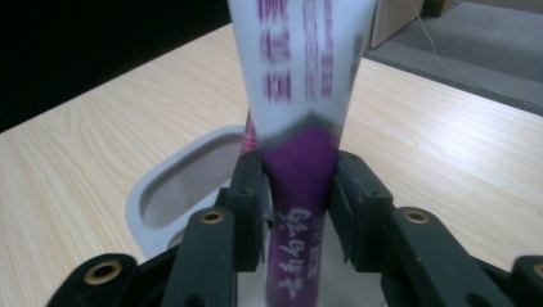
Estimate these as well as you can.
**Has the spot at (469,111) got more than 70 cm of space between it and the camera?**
nope

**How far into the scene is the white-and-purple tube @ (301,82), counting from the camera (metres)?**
Approximately 0.075 m.

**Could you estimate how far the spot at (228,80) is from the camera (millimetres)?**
Close to 394 mm.

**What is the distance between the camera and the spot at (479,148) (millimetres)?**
I'd say 271 mm.

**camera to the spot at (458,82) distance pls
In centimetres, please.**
131.3 cm from the camera.

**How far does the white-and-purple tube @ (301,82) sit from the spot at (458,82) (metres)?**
Best guess: 1.549 m.

